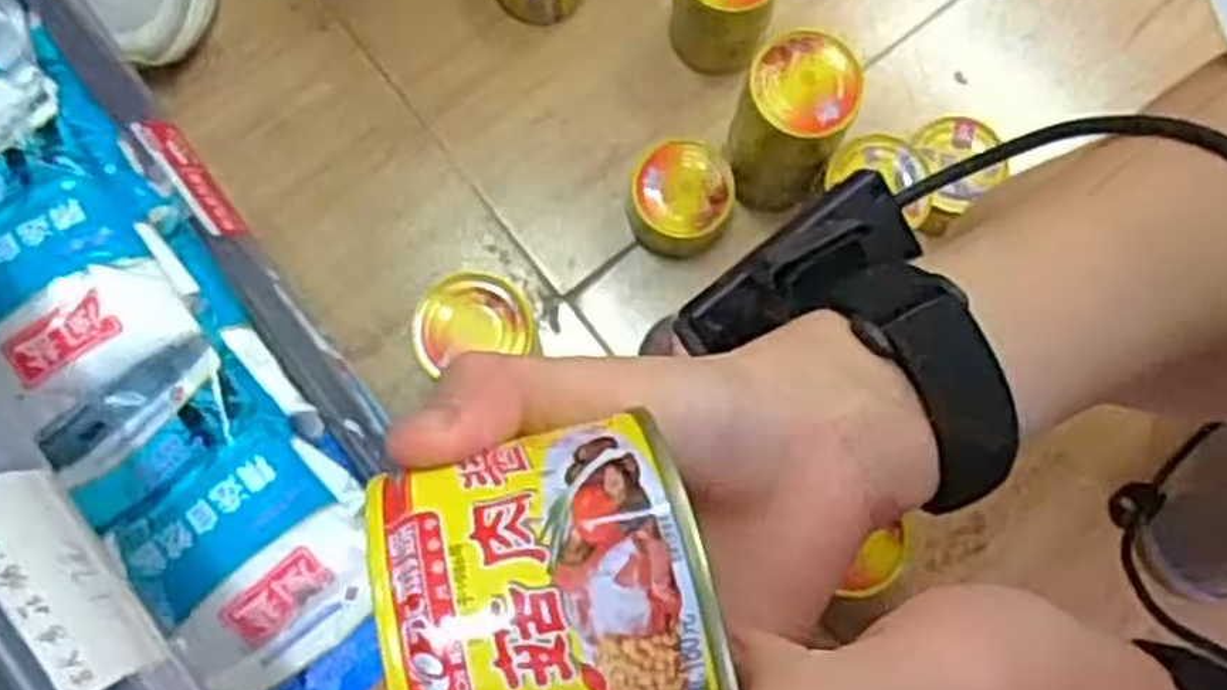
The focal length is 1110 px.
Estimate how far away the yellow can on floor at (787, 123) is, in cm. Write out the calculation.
Edge pixels: (832, 34), (744, 208)
Actual size ≈ 13.2 cm
Size in the image = √((832 − 744)² + (208 − 34)²) = 195 px
Distance from the camera = focal length × actual size ÷ size in the image = 1110 × 13.2 ÷ 195 = 75.1 cm
